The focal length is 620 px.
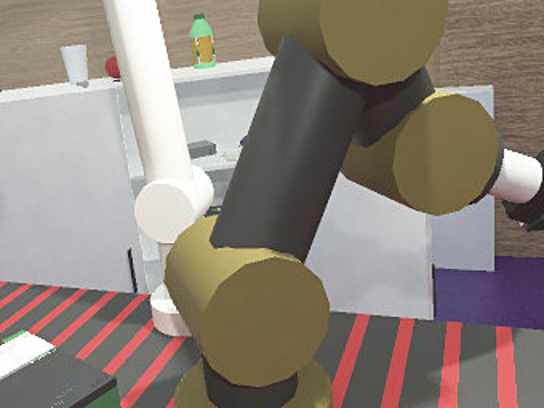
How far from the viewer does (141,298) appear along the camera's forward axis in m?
0.777

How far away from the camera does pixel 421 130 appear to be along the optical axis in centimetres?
50.5

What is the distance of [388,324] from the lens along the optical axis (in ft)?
2.230

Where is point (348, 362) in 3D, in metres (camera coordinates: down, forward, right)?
(0.151, 0.619, 0.071)

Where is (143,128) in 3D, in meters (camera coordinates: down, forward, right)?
(-0.077, 0.623, -0.132)

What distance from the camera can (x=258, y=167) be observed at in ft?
1.512

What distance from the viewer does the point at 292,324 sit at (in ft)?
1.531

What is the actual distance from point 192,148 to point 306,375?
4.137ft

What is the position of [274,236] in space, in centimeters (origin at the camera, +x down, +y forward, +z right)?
(2.3, 46.2, 0.1)

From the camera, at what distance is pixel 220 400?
50.3cm

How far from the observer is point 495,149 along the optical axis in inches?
21.20

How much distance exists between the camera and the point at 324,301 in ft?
1.550

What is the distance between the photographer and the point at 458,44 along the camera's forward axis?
2.463m
